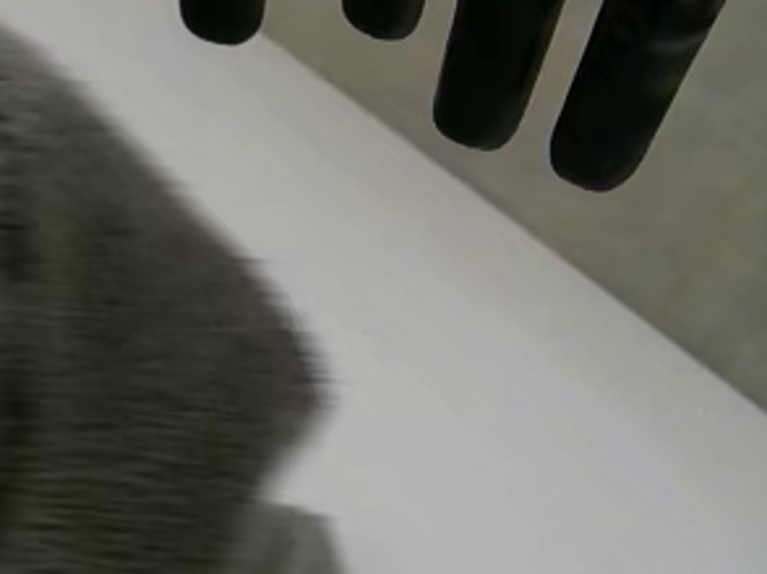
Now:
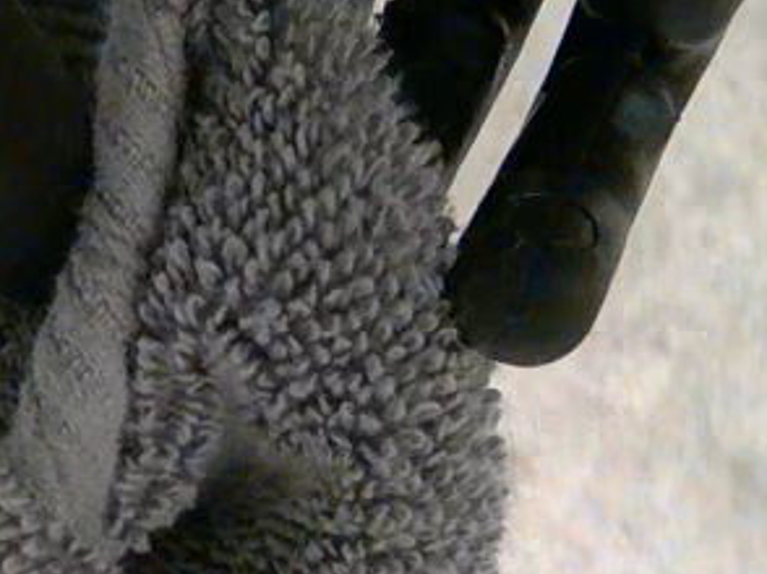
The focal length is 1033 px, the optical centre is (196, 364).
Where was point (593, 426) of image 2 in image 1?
out of view
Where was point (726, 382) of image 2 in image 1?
out of view
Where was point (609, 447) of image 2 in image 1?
out of view
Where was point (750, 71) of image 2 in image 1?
out of view
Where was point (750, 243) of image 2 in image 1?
out of view
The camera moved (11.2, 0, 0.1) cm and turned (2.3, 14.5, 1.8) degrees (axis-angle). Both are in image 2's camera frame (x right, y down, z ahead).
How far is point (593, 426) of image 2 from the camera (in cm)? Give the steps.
Match in image 1: out of view, so can't triangulate
Estimated depth ~ 66.3 cm
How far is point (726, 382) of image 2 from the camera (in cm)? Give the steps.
Match in image 1: out of view, so can't triangulate
Estimated depth ~ 62.0 cm
